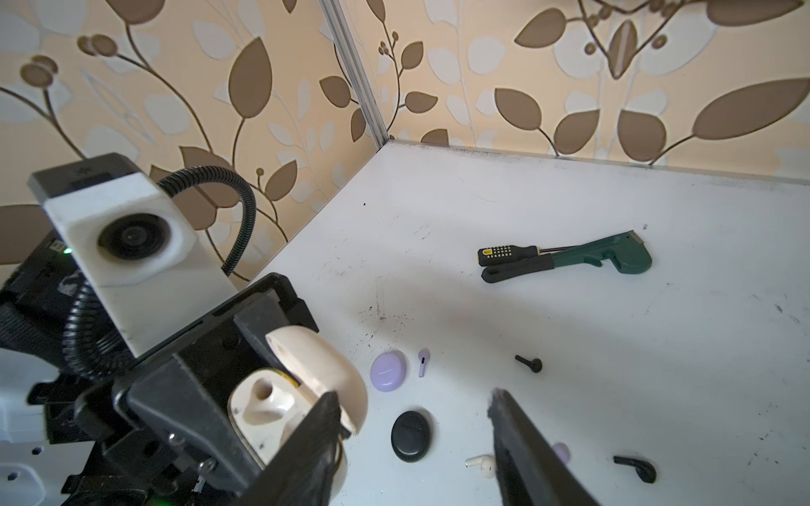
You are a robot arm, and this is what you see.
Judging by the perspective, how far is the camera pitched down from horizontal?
45°
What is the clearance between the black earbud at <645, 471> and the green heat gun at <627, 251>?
203 millimeters
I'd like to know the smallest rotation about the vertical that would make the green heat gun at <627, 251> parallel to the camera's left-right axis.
6°
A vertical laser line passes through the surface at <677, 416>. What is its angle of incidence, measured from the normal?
0°
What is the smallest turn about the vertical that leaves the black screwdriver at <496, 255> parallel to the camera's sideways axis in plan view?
2°
